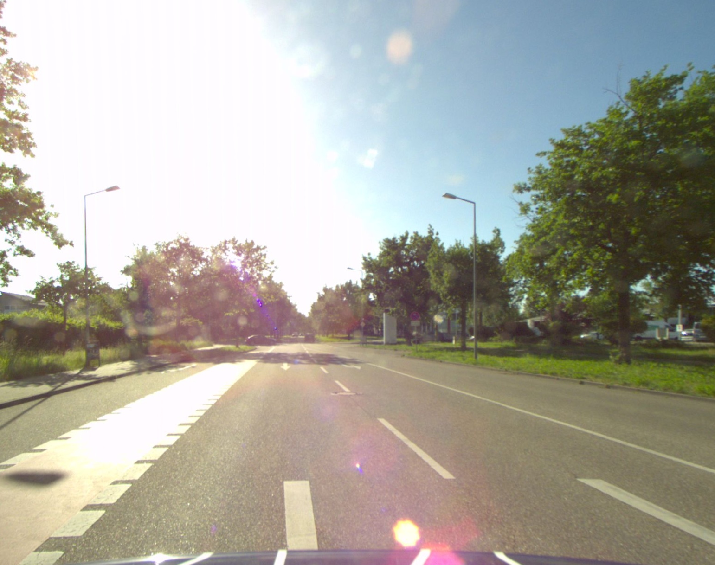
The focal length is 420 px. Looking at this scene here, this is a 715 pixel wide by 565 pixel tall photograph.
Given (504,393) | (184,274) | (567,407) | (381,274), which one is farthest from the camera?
(184,274)

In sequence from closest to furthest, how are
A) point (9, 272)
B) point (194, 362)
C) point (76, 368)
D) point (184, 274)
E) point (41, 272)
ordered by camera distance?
point (9, 272) → point (76, 368) → point (41, 272) → point (194, 362) → point (184, 274)

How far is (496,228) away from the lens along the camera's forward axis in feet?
94.6

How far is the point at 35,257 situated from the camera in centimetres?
1253

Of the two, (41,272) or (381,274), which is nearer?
(41,272)

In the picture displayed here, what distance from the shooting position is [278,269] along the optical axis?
1558 inches

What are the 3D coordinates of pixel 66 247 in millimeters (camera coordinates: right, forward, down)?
(-10727, 14200, -1361)

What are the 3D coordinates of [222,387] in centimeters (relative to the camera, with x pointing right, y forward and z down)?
(-426, 1242, 327)

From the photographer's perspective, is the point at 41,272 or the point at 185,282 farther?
the point at 185,282

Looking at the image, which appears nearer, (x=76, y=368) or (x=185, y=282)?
(x=76, y=368)

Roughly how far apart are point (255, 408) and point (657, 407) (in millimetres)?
9192

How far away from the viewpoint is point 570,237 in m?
15.0

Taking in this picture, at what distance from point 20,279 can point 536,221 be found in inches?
822

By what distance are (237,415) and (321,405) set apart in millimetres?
1999

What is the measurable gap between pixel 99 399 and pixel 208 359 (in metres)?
17.2

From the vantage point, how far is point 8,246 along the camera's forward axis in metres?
12.2

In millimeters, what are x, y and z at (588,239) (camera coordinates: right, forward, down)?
(7237, 15650, -1267)

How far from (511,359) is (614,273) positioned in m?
9.18

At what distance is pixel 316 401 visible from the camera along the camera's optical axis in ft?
32.5

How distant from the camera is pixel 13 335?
70.4 ft

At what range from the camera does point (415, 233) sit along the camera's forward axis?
4208 centimetres

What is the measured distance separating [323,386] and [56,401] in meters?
7.56

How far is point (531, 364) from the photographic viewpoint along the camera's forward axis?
19.9 meters
